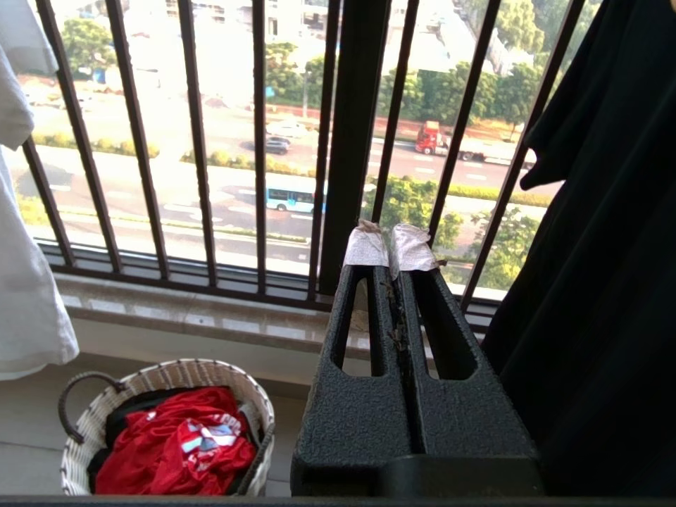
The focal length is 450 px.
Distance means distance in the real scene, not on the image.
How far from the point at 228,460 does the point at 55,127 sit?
807 millimetres

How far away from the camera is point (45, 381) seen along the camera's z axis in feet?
4.095

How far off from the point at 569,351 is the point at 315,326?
73.6 cm

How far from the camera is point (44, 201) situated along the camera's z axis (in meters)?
1.163

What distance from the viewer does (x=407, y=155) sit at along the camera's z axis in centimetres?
92.0

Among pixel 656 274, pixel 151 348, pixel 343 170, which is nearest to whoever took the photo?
pixel 656 274

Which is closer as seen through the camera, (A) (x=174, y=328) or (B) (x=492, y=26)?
(B) (x=492, y=26)

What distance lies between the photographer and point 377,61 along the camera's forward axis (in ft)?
2.671

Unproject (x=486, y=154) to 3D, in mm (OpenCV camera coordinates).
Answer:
(295, -195, 891)

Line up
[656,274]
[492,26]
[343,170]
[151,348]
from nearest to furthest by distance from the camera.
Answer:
1. [656,274]
2. [492,26]
3. [343,170]
4. [151,348]

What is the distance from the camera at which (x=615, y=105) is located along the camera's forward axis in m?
0.429

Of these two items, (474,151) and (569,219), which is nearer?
(569,219)

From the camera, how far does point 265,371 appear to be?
1.264m

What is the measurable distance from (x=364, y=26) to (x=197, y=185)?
521mm

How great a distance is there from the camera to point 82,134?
101.9 centimetres

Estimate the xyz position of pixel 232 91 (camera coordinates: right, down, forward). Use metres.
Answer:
(-0.208, -0.320, 0.902)

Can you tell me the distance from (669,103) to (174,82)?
0.838 m

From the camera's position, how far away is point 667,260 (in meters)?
0.369

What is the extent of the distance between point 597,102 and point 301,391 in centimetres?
105.8

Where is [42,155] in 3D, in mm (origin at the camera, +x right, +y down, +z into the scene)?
(-692, -229, 1077)

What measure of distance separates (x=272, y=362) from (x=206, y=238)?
0.375m

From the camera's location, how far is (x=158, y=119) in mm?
966
